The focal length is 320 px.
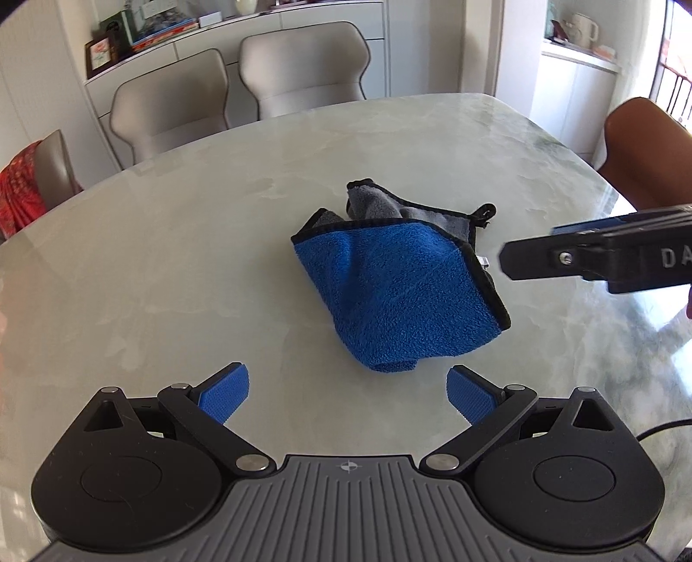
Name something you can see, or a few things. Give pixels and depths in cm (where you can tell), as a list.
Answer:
- marble table (172, 259): 34.6 cm
- brown chair (639, 151)

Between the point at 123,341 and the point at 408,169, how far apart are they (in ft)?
1.353

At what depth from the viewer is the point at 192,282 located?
1.055 ft

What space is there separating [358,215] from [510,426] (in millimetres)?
273

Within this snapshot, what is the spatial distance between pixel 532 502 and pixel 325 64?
3.988 feet

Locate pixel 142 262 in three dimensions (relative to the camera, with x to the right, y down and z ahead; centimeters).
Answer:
(-25.9, -3.9, 34.9)

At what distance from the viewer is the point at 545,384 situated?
22.8 cm

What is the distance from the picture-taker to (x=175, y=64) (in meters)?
0.781

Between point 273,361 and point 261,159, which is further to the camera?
point 261,159

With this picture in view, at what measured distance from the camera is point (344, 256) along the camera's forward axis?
287 mm

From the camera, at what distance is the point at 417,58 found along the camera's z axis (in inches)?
44.68

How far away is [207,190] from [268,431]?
354 millimetres

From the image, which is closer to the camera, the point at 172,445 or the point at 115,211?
the point at 172,445

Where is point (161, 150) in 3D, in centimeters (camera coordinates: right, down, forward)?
(-65.9, -50.4, 92.8)

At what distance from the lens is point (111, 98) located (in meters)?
0.852

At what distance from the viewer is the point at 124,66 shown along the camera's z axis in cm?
77.7

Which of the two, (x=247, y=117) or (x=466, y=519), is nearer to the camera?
(x=466, y=519)

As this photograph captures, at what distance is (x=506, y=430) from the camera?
70 millimetres
